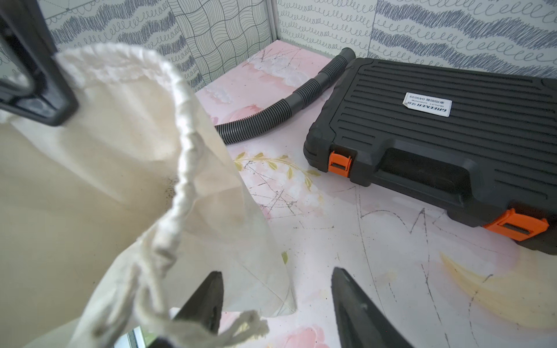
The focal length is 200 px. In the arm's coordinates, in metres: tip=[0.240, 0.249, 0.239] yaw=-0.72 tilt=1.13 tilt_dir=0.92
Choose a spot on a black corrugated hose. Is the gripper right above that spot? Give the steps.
Black corrugated hose: pixel (238, 131)
Spot straight below the gripper: (300, 315)
Error right in the picture ≈ -0.115 m
Error up in the picture ≈ 0.319 m
Picture right, in the arm's axes = (cos(yaw), sin(yaw)) = (cos(-0.72), sin(-0.72)) = (0.752, -0.659)
Picture up, in the arm's axes = (-sin(yaw), cos(yaw)) = (0.659, 0.752)
Move = error right × picture right + error up × picture up = -0.115 × (0.752, -0.659) + 0.319 × (0.659, 0.752) = (0.124, 0.316) m
New position = tip + move = (0.240, 0.249) + (0.124, 0.316) = (0.364, 0.565) m
Distance to move = √(0.124² + 0.316²) = 0.339 m
Lined up (within 0.02 m)? 0.339 ≥ 0.02, so no
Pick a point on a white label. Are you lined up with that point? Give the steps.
White label: pixel (434, 105)
Spot straight below the gripper: (300, 315)
Error right in the picture ≈ 0.251 m
Error up in the picture ≈ 0.269 m
Picture right, in the arm's axes = (cos(yaw), sin(yaw)) = (cos(-0.72), sin(-0.72)) = (0.752, -0.659)
Picture up, in the arm's axes = (-sin(yaw), cos(yaw)) = (0.659, 0.752)
Move = error right × picture right + error up × picture up = 0.251 × (0.752, -0.659) + 0.269 × (0.659, 0.752) = (0.366, 0.037) m
New position = tip + move = (0.240, 0.249) + (0.366, 0.037) = (0.606, 0.286) m
Distance to move = √(0.366² + 0.037²) = 0.368 m
Lined up (within 0.02 m)? 0.368 ≥ 0.02, so no
